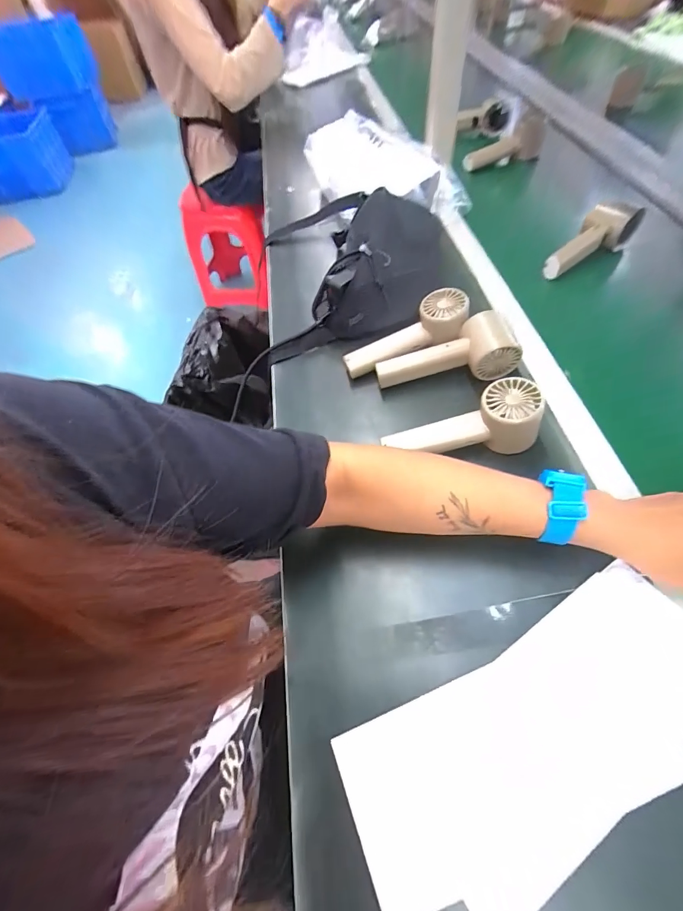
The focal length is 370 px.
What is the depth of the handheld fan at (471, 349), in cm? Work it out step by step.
Opposite edges: (380, 388), (507, 324)
Physical span ≈ 16.7 cm
Span in pixels = √((507 − 380)² + (388 − 324)²) = 142 px
Depth = focal length × physical span ÷ span in pixels = 370 × 16.7 ÷ 142 = 43.5 cm
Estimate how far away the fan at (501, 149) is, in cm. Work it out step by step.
Opposite edges: (465, 171), (544, 121)
Physical span ≈ 18.5 cm
Span in pixels = √((544 − 465)² + (171 − 121)²) = 93 px
Depth = focal length × physical span ÷ span in pixels = 370 × 18.5 ÷ 93 = 73.6 cm
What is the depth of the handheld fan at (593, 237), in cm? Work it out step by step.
Opposite edges: (620, 203), (551, 281)
Physical span ≈ 14.6 cm
Span in pixels = √((620 − 551)² + (281 − 203)²) = 104 px
Depth = focal length × physical span ÷ span in pixels = 370 × 14.6 ÷ 104 = 51.9 cm
